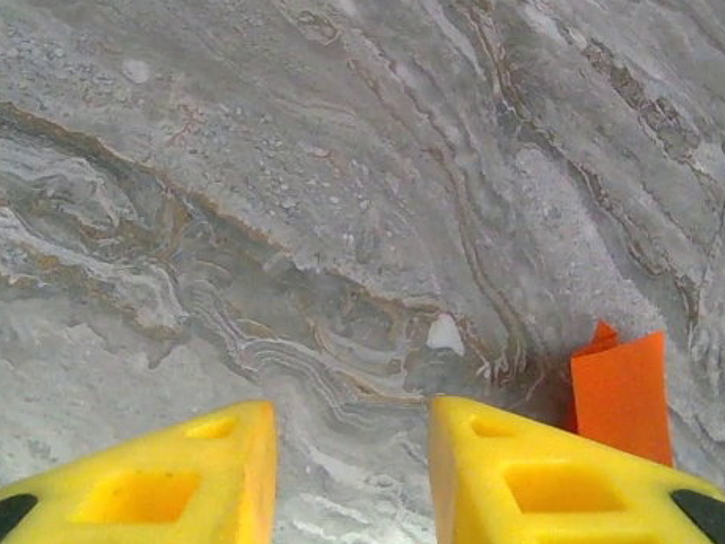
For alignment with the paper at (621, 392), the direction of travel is right.
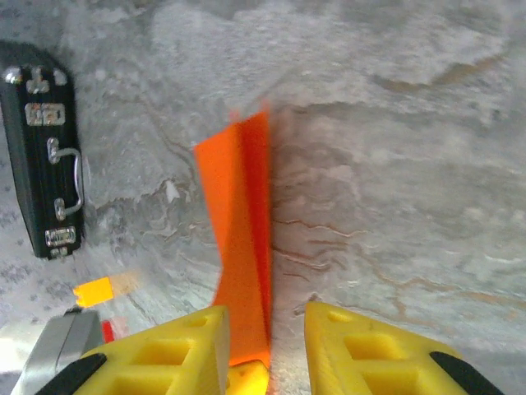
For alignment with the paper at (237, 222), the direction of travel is left.
